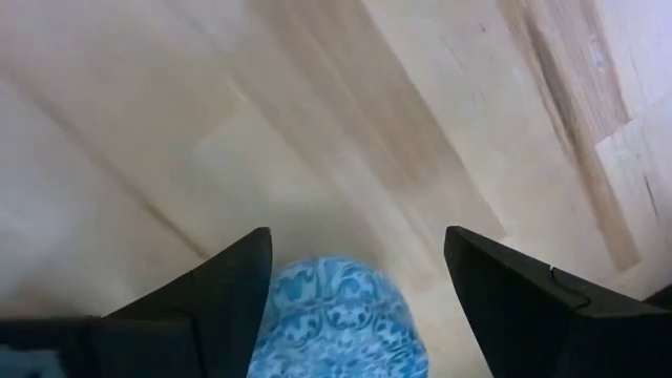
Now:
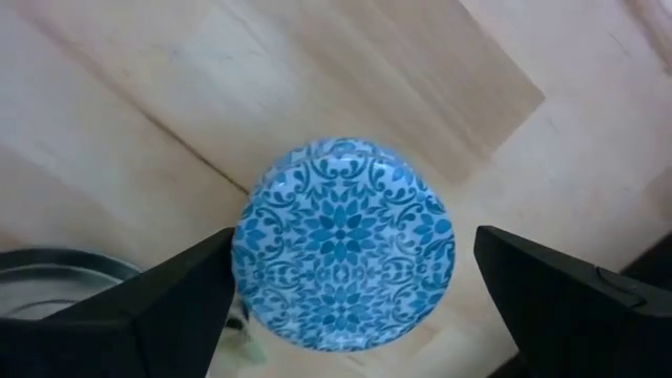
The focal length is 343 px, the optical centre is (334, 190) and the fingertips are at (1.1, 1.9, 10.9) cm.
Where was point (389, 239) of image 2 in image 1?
[378, 376]
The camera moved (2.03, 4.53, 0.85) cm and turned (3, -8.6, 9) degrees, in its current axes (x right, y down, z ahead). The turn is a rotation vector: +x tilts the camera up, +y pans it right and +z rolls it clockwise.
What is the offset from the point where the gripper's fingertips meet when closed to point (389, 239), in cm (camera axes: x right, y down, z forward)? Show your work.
In image 1: (378, 376)
Lens distortion: small
Without the rotation = (378, 376) rotated by (-3, 8.6, -9) degrees = (466, 394)
Disparity in y = 394 - 239 = 155 px
Pixels from centre = 394 - 190 = 204 px
Depth = (focal length · move down - pixels from centre · move ahead) / disparity = (343 · 4.53 - 204 · 0.85) / 155 = (1553.79 - 173.4) / 155 = 1380.39 / 155 = 8.9 cm
Right of the camera = (x - centre x) · depth / focal length = (389 - 334) · 8.9 / 343 = 1.4 cm
Down from the camera = (y - centre y) · depth / focal length = (239 - 190) · 8.9 / 343 = 1.3 cm
From the fingertips = (right, down, depth) - fingertips = (1.4, 1.3, 8.9) - (1.1, 1.9, 10.9) = (0.3, -0.6, -2.0) cm
Between the fingers? maybe
